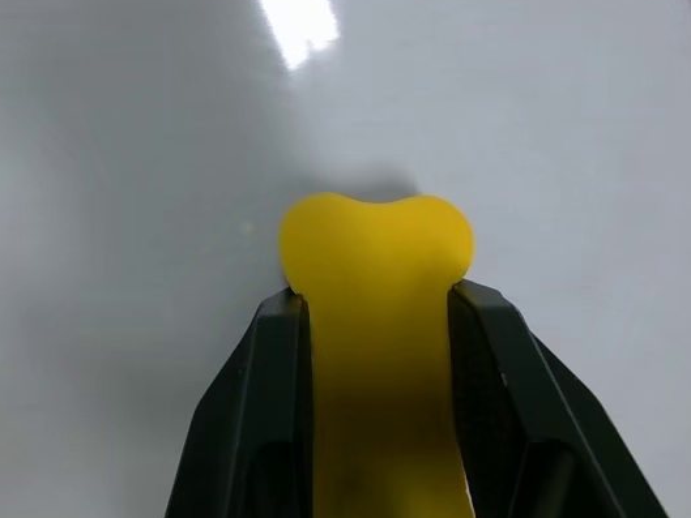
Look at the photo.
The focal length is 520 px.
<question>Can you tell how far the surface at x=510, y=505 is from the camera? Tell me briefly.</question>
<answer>2.7 inches, roughly.</answer>
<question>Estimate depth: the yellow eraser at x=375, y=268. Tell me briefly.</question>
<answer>Close to 3.4 inches.</answer>
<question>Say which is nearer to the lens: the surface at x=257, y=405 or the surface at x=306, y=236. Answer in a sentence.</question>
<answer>The surface at x=257, y=405 sits closer.</answer>
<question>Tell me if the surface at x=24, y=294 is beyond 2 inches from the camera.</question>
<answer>yes</answer>
